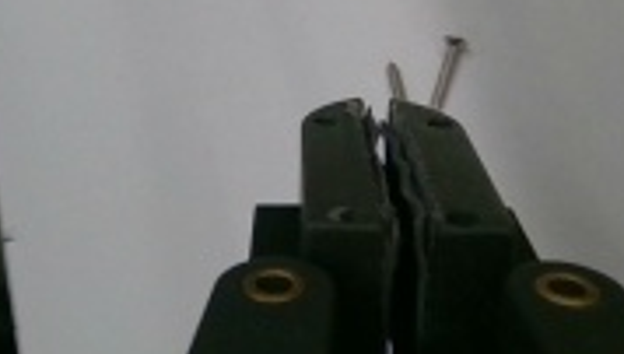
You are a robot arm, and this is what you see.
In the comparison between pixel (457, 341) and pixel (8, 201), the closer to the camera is pixel (457, 341).
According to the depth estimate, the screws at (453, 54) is 21.9 centimetres from the camera.
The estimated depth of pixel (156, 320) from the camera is 20.5 centimetres.
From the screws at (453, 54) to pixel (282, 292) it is 16.0 centimetres.
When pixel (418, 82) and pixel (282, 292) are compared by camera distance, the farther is pixel (418, 82).
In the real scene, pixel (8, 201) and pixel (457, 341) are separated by 18.1 centimetres, point to point.
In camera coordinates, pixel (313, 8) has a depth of 23.3 centimetres.
